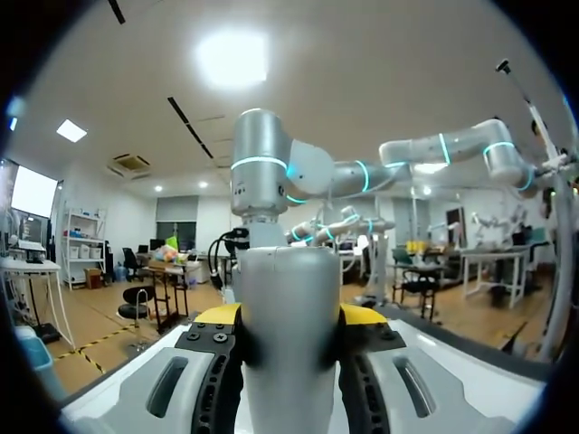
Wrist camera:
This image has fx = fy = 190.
Compute the depth of the point at [384, 293] in camera coordinates.
(1) 1.90 metres (2) 4.16 metres
-> 1
Estimate depth: the point at [439, 146].
(1) 0.79 metres (2) 1.48 metres (3) 0.42 metres (4) 0.22 metres
-> 3
Checking: how far is the point at [228, 220] from my camera right now?
(1) 8.74 metres (2) 4.76 metres (3) 2.59 metres
-> 2
